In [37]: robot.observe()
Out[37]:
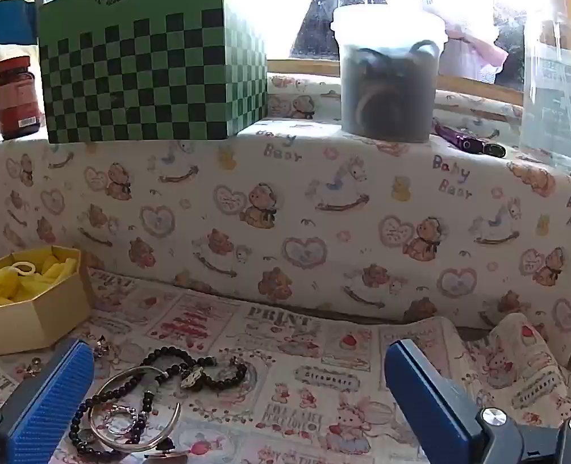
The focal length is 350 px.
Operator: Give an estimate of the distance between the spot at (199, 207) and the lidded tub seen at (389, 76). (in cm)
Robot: roughly 18.7 centimetres
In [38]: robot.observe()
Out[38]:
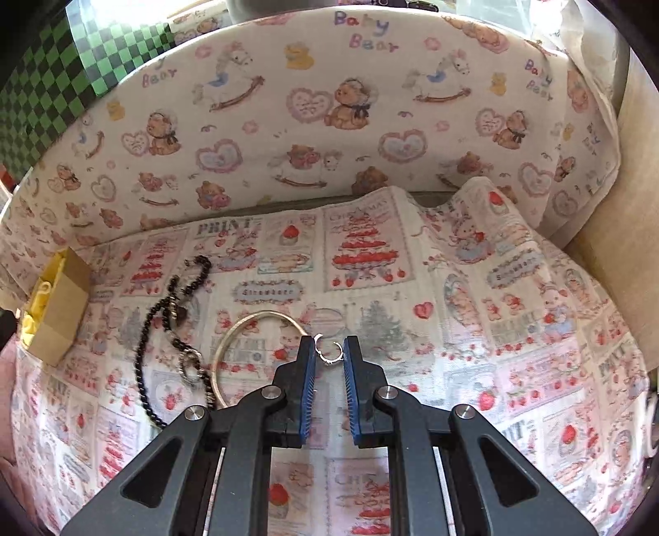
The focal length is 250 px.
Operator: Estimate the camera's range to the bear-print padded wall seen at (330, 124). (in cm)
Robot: roughly 14.6 centimetres
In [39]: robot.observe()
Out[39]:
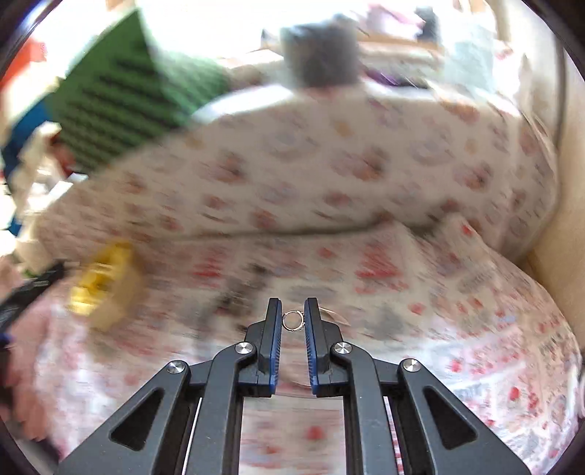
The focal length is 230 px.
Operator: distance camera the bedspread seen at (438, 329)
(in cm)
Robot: roughly 14.2 centimetres
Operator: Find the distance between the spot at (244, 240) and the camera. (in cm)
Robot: roughly 26.8 centimetres
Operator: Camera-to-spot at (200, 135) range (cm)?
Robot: roughly 17.8 centimetres
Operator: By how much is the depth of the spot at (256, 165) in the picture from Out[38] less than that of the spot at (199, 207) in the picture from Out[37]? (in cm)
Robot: 11.6 centimetres
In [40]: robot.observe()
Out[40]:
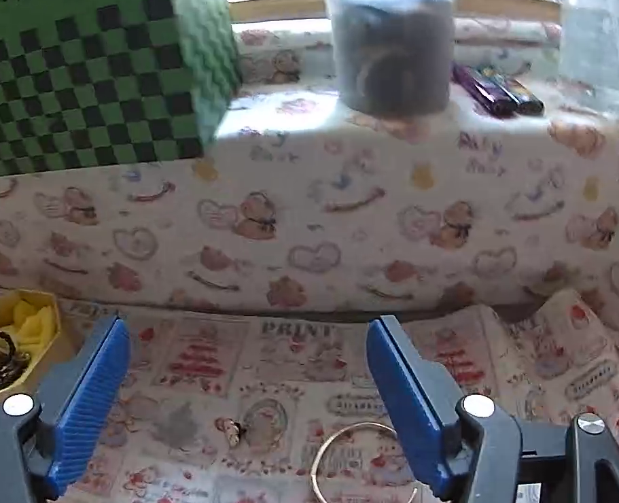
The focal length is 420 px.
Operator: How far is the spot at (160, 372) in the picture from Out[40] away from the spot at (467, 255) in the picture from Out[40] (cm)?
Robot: roughly 23.3 centimetres
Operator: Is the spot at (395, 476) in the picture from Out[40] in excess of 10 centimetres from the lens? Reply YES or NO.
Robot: YES
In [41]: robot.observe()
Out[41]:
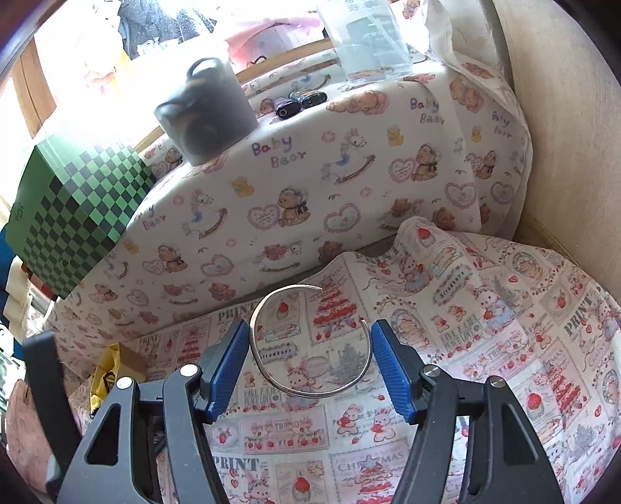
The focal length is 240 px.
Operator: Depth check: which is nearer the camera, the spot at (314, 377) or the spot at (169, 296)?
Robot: the spot at (314, 377)
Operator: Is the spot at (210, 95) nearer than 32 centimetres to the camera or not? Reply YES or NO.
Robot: YES
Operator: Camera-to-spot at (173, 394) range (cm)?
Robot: roughly 5.9 centimetres
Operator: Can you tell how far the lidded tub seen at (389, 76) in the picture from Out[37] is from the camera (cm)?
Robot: roughly 23.7 centimetres
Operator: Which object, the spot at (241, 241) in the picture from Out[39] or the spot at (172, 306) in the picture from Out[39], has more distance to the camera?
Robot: the spot at (241, 241) in the picture from Out[39]
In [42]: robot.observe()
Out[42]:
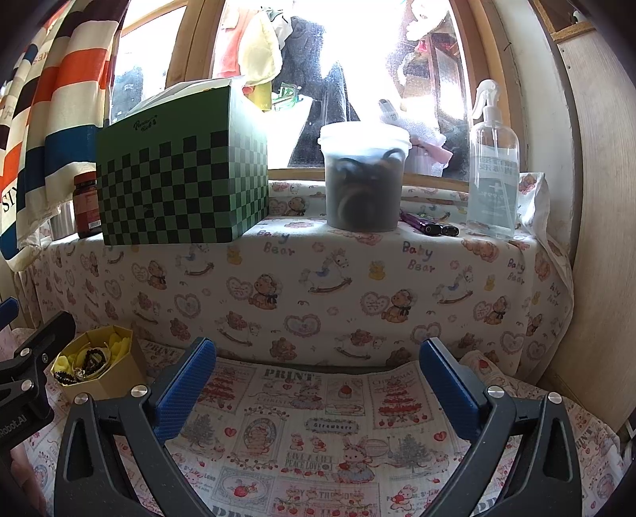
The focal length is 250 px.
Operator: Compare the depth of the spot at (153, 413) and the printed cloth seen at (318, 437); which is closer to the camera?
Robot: the spot at (153, 413)
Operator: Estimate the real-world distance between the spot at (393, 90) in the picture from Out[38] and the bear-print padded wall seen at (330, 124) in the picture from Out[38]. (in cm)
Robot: roughly 4.9 centimetres
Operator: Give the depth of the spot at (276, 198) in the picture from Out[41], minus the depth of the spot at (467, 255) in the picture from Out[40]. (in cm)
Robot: -9.1 centimetres
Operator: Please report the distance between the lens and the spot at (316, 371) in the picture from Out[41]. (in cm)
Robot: roughly 17.8 centimetres
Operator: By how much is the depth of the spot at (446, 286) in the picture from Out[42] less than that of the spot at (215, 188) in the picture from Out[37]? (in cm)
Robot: 5.2 centimetres
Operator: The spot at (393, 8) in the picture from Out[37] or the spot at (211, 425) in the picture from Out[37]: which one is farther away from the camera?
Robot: the spot at (393, 8) in the picture from Out[37]
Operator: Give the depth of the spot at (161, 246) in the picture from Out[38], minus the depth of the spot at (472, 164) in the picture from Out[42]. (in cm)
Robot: -5.4 centimetres
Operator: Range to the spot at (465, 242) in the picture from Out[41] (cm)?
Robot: roughly 21.1 centimetres
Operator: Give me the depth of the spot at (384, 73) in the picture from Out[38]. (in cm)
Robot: roughly 11.3 centimetres
